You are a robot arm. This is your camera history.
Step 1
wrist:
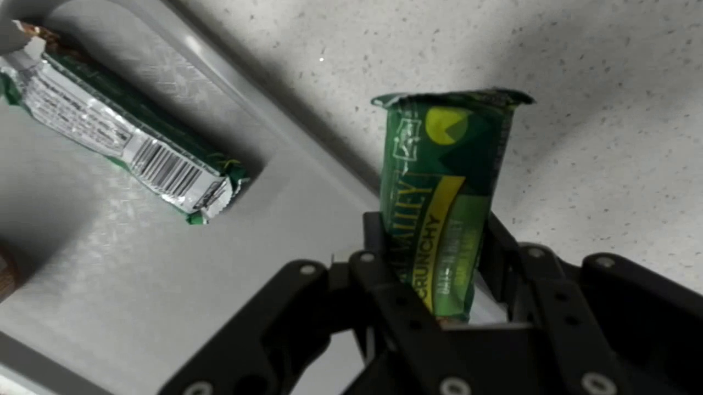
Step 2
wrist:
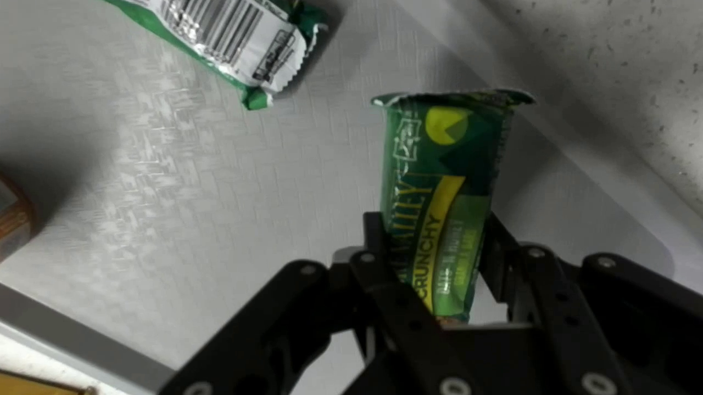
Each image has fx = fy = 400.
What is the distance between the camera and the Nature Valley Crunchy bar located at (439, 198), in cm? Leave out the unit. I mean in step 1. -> 13.8
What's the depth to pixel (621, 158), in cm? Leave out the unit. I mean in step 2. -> 18.7
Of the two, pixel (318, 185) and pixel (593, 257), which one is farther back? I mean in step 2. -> pixel (318, 185)
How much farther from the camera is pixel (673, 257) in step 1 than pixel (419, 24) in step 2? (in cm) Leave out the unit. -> 9.1
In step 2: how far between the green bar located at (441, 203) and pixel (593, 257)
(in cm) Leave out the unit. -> 4.8
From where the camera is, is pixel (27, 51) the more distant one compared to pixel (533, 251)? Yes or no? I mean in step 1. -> yes
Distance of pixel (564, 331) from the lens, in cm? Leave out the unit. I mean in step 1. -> 8.3
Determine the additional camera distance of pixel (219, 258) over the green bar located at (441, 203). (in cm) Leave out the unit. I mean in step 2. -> 9.2
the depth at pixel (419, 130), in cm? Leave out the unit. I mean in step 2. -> 13.0
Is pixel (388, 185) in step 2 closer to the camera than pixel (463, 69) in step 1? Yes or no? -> yes
